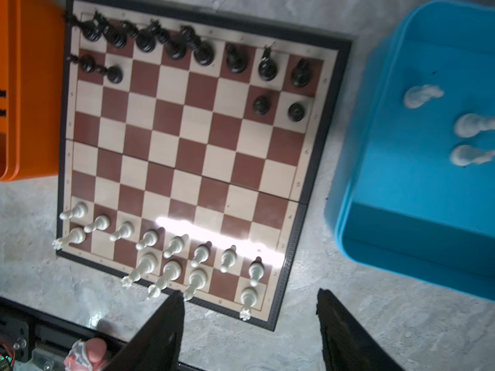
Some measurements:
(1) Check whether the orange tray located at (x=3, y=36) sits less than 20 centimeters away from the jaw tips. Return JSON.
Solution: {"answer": false}
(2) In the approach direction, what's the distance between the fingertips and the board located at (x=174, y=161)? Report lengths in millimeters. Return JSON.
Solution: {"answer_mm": 147}
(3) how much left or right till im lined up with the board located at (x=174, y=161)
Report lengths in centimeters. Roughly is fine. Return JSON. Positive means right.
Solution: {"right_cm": -8}
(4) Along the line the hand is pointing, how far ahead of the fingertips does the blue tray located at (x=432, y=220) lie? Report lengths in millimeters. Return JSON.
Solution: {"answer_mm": 105}
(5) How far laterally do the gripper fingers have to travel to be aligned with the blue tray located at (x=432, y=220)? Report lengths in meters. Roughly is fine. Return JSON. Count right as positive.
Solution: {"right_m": 0.18}
